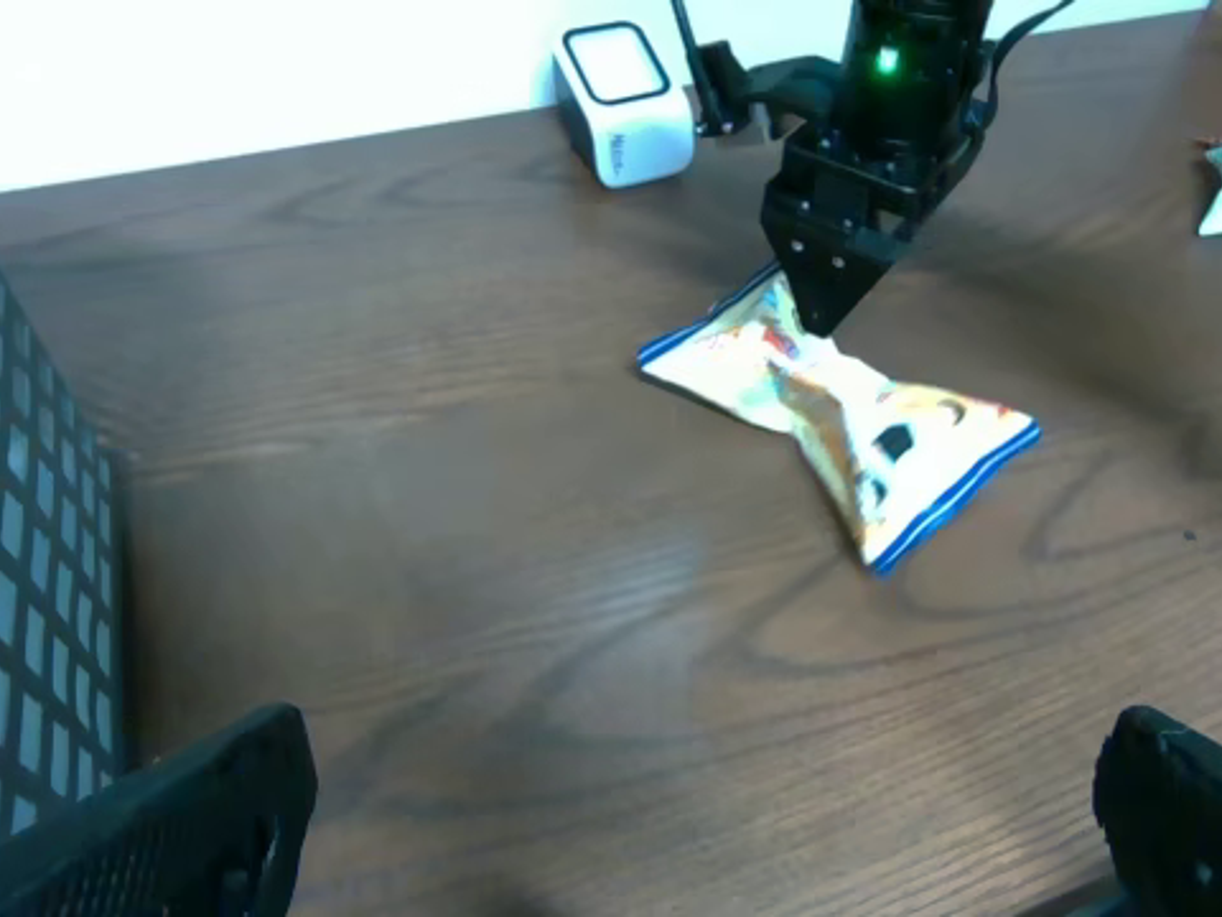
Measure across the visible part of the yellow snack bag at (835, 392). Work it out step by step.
Actual size: about 20.5 cm
Endpoints: (729, 301), (962, 502)
Apparent size = sqrt((962 - 729)^2 + (502 - 301)^2) = 308 px
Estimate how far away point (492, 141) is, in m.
0.718
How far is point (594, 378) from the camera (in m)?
0.548
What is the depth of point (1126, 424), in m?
0.553
